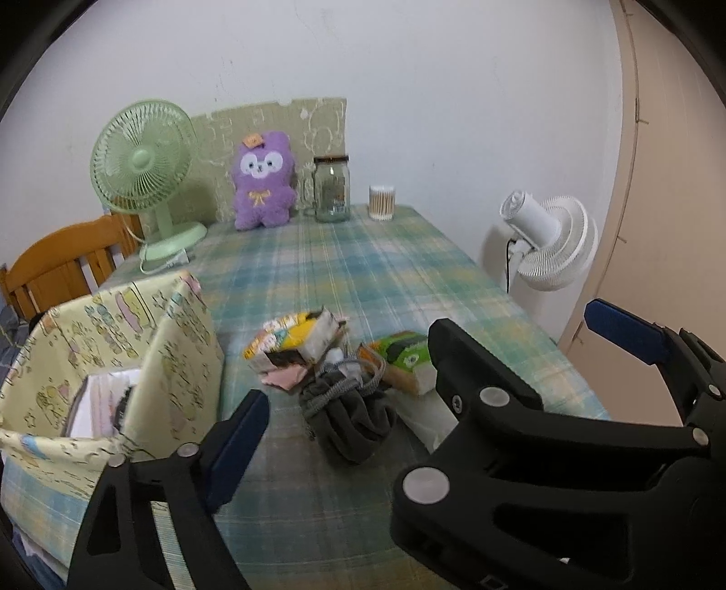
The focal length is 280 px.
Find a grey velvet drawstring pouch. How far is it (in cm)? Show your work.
Location: (349, 415)
Endpoints: (306, 421), (388, 403)
Span in the image = √((388 - 306)² + (421 - 403)²) = 84 px
Real span ≈ 5.2 cm
Distance from the camera = focal length · real span / span in the image = 280 · 5.2 / 84 = 17.3 cm
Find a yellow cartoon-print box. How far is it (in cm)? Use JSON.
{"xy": [152, 324], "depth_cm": 18.8}
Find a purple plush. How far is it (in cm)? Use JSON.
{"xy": [263, 169], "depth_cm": 48.6}
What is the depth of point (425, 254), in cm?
43.8
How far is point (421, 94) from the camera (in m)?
0.510
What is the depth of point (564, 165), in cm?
67.2
